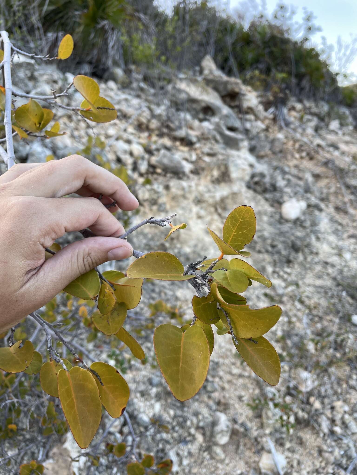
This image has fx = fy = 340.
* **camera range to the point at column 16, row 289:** 246 mm
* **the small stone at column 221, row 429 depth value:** 521 mm
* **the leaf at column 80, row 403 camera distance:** 219 mm
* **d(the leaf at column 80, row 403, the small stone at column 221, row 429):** 379 mm
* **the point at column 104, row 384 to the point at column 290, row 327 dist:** 569 mm
